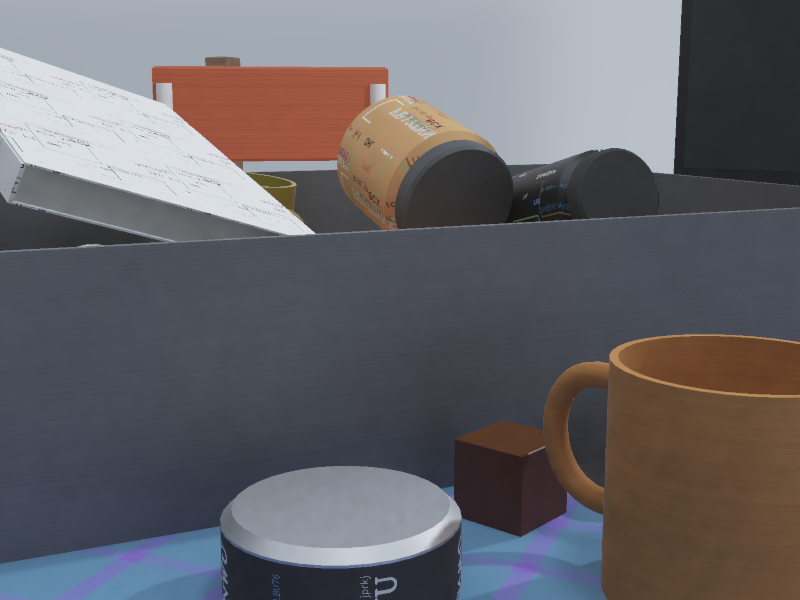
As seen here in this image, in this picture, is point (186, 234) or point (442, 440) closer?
point (442, 440)

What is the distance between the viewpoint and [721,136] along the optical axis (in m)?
0.889

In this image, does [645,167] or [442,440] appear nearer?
[442,440]

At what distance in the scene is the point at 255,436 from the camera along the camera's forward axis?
43.7 cm

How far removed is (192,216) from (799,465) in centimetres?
30.8

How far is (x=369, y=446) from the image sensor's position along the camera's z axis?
0.461m

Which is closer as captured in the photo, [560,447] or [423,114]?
[560,447]

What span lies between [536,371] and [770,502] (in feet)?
0.578

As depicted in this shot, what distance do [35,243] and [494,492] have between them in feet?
1.534

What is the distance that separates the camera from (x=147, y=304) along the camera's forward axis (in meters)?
0.409

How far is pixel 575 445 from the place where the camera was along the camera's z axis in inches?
20.04

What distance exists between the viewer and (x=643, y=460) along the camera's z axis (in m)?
0.346

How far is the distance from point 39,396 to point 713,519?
24.7 centimetres

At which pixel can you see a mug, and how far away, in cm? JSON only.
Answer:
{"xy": [692, 466], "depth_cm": 33.2}

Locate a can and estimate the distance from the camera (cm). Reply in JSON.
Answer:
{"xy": [341, 537], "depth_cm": 34.1}

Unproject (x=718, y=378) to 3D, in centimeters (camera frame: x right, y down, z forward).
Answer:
(12.4, 3.1, 40.7)

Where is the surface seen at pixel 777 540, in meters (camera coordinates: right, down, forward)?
(0.118, 0.075, 0.328)

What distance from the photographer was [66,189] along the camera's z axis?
472 mm

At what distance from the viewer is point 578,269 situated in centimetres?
49.2
